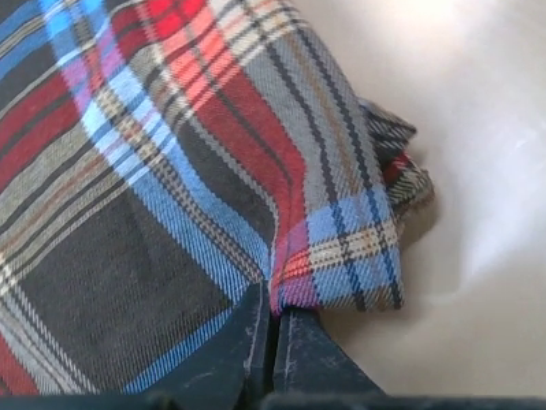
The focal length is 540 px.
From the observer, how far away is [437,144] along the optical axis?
0.140 meters

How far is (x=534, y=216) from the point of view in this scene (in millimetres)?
128

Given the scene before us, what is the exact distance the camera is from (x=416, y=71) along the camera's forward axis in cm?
14.4

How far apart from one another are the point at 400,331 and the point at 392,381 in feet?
0.046

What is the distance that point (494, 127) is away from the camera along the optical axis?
5.26 inches

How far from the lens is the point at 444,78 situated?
0.461 feet

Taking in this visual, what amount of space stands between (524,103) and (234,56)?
0.074 m

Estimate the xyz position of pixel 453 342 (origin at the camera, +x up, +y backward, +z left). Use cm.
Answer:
(-3.6, -13.4, -4.7)

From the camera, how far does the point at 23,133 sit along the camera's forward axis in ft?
0.607

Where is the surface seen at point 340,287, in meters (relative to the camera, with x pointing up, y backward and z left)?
(-0.019, -0.119, -0.015)

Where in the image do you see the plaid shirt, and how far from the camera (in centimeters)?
(108, 176), 16.8 centimeters

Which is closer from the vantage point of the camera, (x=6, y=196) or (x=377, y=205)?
(x=377, y=205)

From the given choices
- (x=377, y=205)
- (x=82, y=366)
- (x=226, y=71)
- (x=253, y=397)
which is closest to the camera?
(x=253, y=397)

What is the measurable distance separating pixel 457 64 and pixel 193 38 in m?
0.072

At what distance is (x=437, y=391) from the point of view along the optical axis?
0.445 ft

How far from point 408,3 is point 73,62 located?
0.349 ft

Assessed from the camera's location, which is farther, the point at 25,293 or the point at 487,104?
the point at 25,293

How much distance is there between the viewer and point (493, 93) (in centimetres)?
13.4
